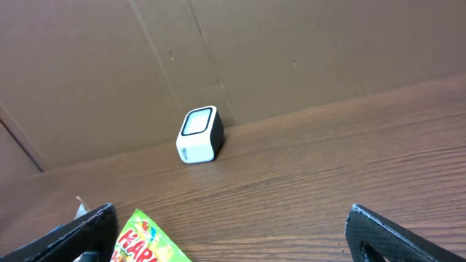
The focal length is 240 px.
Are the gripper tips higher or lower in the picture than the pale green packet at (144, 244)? Higher.
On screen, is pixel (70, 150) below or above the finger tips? Above.
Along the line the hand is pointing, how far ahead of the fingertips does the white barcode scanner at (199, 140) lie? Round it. About 39 centimetres.
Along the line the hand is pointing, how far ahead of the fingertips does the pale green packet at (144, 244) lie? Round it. About 15 centimetres.
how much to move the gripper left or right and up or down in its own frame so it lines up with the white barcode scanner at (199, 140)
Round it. Left: 7 centimetres, then down: 16 centimetres.
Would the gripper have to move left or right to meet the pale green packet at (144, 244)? Left.
